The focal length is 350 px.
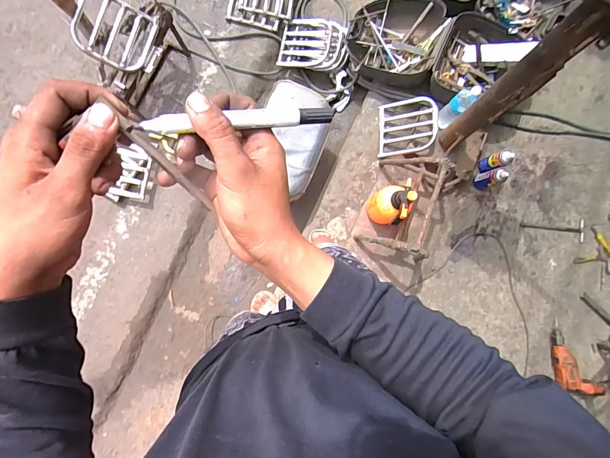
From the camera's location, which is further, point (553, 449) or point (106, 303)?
point (106, 303)

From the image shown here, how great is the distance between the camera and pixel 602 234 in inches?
61.16

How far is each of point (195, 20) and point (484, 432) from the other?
1851 millimetres

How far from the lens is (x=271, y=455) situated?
0.227m

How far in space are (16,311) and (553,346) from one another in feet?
5.863

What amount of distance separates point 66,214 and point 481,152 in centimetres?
163.8

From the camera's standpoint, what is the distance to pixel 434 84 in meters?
1.443

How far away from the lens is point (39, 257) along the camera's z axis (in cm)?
23.0

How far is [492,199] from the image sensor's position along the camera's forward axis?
1540 millimetres

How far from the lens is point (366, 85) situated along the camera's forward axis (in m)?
1.609

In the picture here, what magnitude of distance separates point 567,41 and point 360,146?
801 mm

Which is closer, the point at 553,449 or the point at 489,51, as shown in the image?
the point at 553,449

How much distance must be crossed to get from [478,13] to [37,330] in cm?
181.3

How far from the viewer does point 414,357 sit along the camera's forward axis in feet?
0.961

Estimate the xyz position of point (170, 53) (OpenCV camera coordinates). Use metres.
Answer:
(-0.597, -0.776, 1.558)

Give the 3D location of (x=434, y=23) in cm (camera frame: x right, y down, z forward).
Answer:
(55.3, -87.7, 149.9)

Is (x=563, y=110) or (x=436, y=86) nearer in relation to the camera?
(x=436, y=86)

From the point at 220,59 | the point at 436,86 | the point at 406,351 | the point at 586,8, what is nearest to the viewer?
the point at 406,351

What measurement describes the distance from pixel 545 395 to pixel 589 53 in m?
1.990

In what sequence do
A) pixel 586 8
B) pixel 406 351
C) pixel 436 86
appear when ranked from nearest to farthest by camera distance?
pixel 406 351 < pixel 586 8 < pixel 436 86

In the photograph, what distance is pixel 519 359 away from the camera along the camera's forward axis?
147.4 cm

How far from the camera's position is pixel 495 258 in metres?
1.515

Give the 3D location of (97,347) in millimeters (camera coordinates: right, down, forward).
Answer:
(-846, 482, 1432)
